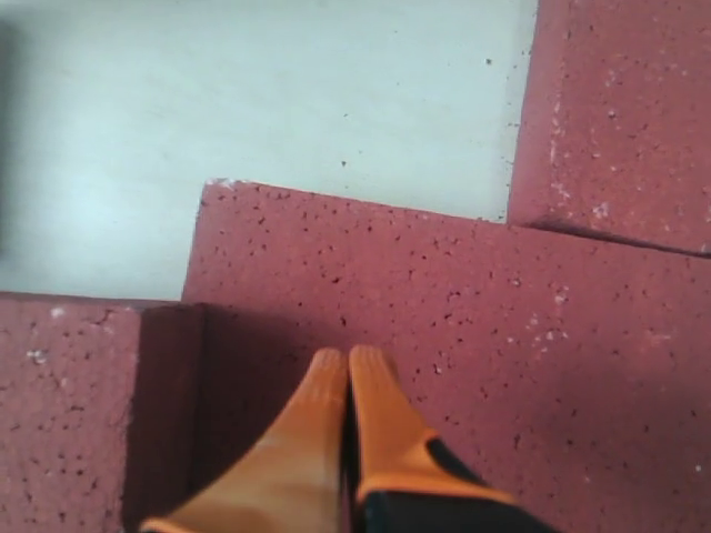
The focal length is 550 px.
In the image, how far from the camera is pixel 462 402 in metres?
0.18

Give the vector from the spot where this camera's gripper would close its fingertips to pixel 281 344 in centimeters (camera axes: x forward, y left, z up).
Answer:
(6.6, 2.4, -0.2)

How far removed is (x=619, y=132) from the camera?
0.18 meters

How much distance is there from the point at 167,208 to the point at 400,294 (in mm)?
118

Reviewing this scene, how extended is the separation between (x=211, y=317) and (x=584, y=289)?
12.5cm

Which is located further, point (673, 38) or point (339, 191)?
point (339, 191)

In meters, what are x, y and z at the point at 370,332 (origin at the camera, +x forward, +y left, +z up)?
(0.184, -0.006, -0.030)

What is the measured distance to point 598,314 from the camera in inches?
7.09

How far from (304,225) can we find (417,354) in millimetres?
58

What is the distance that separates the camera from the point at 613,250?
18.1 cm

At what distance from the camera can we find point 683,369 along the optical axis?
0.582 feet

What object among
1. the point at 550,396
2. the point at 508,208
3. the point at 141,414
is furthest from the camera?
the point at 508,208

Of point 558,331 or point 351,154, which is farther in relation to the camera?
point 351,154

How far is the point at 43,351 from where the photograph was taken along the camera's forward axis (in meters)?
0.14

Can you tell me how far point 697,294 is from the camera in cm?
17.9

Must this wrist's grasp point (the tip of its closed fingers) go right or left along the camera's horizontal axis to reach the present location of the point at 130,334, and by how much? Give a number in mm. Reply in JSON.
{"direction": "left", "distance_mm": 55}

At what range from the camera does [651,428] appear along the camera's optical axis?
6.97 inches

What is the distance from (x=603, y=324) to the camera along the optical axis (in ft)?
0.59

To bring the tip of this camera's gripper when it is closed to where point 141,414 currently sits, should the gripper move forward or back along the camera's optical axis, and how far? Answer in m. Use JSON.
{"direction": "forward", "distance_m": 0.021}

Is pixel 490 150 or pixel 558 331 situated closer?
pixel 558 331

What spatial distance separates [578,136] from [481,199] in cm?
5.7

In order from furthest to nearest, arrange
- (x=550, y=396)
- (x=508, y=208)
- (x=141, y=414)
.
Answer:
(x=508, y=208)
(x=550, y=396)
(x=141, y=414)

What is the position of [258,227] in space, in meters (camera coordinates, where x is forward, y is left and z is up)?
(0.189, 0.033, 0.006)

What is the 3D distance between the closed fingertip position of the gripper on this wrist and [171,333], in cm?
6.4

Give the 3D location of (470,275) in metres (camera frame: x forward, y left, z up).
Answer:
(0.183, -0.039, -0.011)

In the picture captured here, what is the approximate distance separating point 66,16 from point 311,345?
0.621 feet

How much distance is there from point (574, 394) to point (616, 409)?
1.3 centimetres
